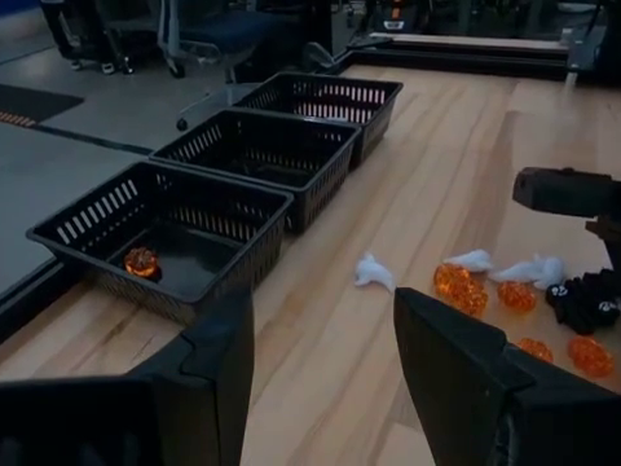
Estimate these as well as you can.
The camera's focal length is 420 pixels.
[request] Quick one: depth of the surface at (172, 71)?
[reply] 339.8 centimetres.
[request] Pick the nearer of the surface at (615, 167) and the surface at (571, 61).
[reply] The surface at (615, 167).
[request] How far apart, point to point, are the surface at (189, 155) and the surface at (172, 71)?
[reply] 341.1 centimetres.
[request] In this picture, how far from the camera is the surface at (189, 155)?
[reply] 38.6 centimetres.
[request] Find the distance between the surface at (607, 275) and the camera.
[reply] 26.5 centimetres.
